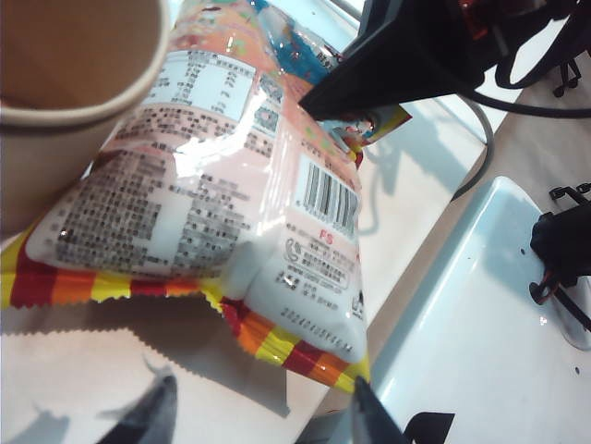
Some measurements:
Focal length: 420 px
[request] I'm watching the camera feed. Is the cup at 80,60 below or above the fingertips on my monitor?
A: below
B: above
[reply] B
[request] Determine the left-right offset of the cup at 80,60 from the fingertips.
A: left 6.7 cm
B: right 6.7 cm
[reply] A
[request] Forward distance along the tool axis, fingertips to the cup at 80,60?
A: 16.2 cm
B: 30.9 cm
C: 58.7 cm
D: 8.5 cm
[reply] D
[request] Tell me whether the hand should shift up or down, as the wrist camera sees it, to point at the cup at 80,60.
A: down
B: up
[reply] B
